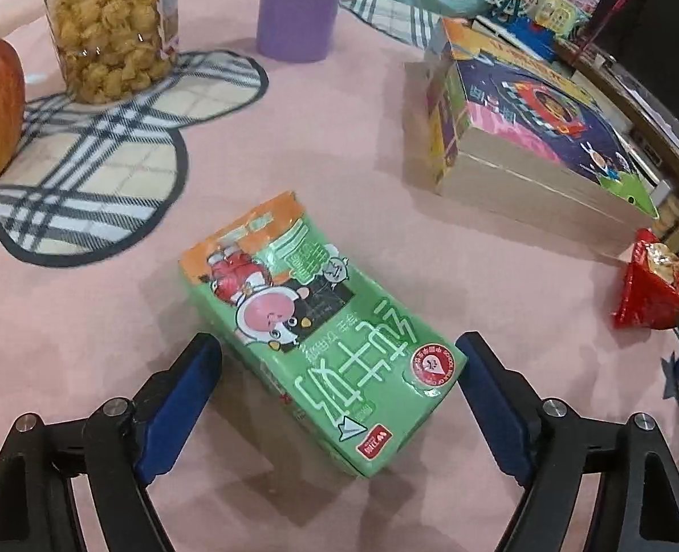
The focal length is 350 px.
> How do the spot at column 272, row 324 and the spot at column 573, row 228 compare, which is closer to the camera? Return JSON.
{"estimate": "spot at column 272, row 324"}
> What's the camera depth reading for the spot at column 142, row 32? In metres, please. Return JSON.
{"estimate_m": 0.148}
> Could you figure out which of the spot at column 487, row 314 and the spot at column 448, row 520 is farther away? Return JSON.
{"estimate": "spot at column 487, row 314"}
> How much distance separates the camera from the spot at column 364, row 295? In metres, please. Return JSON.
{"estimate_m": 0.103}
